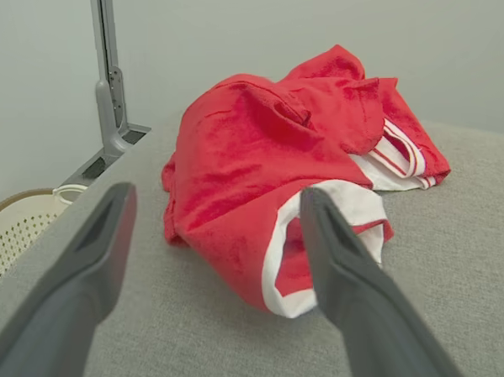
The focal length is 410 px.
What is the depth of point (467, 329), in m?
0.260
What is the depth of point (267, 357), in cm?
25.0
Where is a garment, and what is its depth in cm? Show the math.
Position in the image: (319, 128)
Edges: (201, 96), (386, 240)
Apparent span = √((386 − 201)² + (240 − 96)²) = 234 px
Physical span ≈ 17.0 cm
Depth = focal length × physical span ÷ apparent span = 410 × 17.0 ÷ 234 = 29.8 cm
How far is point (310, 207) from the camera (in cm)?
9.6
